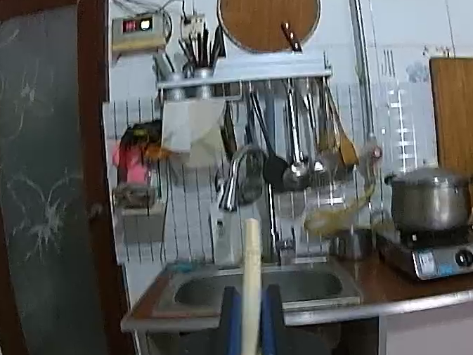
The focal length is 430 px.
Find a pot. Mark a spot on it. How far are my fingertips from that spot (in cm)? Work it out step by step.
Where the fingertips would meet: pixel (251, 304), depth ≈ 12.9 cm
Pot: pixel (429, 202), depth ≈ 111.6 cm
Forward = object depth − fingertip depth = 111.6 − 12.9 = 98.7 cm
Right of the fingertips ≈ 49.4 cm
Down from the fingertips ≈ 1.0 cm
Total distance = √(forward² + right² + down²) = √(98.7² + 49.4² + 1.0²) = 110.4 cm
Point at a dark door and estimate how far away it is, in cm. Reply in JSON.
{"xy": [36, 180], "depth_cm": 155.6}
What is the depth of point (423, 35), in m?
1.486
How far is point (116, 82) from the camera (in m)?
1.505
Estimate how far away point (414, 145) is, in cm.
150.3
